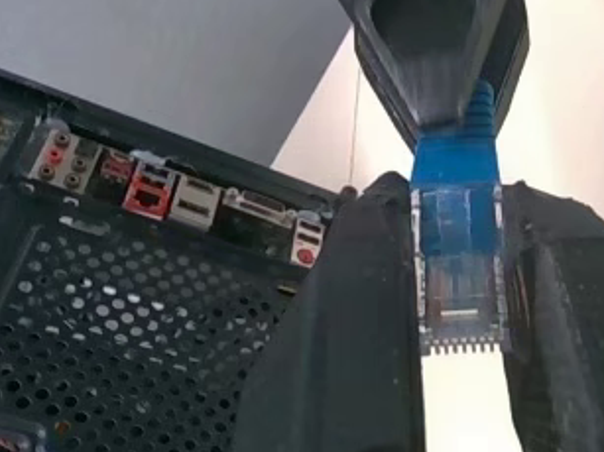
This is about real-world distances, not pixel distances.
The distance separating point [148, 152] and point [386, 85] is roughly 30.6 cm.
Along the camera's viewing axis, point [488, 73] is 10.2 cm out.
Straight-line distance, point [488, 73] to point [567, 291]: 4.1 cm.
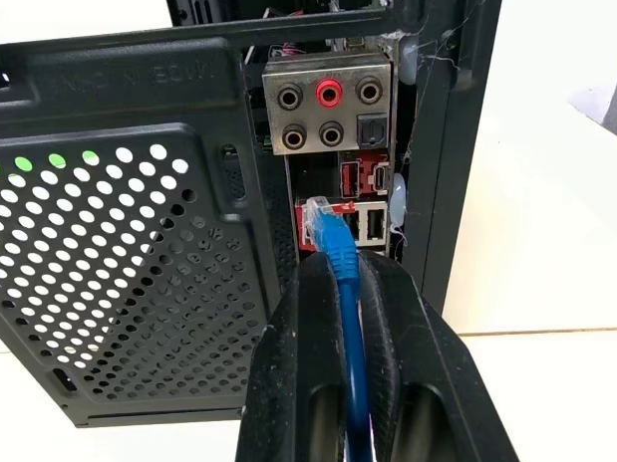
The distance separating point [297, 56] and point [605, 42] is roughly 65.6 cm.
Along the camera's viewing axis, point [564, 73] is 57.2 cm out.
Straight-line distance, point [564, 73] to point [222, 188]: 63.6 cm.
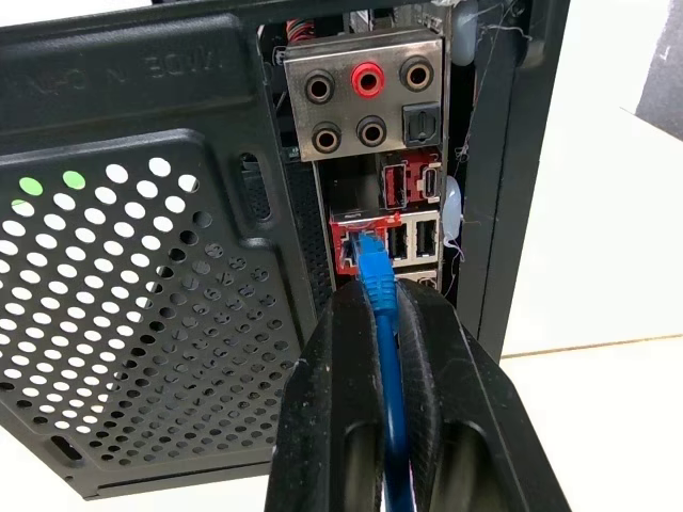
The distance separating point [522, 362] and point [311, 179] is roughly 17.2 cm.
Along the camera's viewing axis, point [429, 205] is 12.3 cm out.
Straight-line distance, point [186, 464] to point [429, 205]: 15.2 cm.
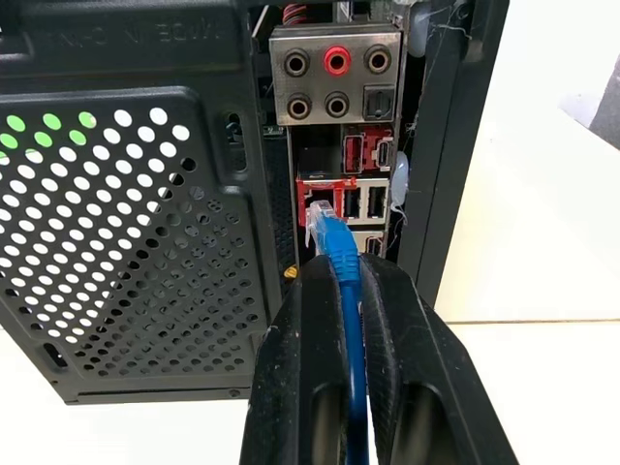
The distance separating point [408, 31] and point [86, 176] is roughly 10.8 cm.
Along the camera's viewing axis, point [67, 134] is 11.4 cm out.
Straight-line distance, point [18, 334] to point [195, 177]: 11.8 cm.
